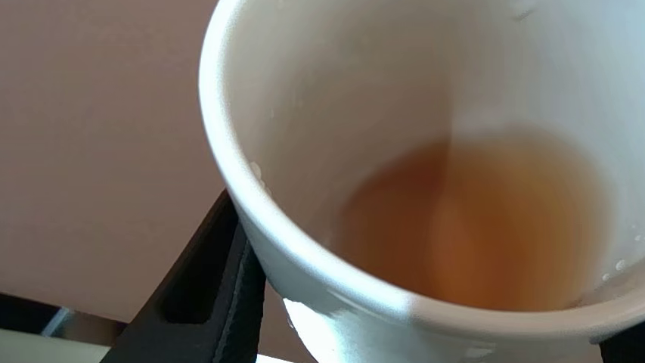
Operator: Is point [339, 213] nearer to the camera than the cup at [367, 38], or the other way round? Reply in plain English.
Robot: Of the cup at [367, 38] and point [339, 213], the shallower in depth is the cup at [367, 38].
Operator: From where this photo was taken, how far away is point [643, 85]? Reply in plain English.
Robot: Point [643, 85] has a depth from the camera of 10.3 cm.
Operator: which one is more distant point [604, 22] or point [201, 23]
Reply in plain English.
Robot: When point [604, 22] and point [201, 23] are compared by camera distance, the farther is point [201, 23].
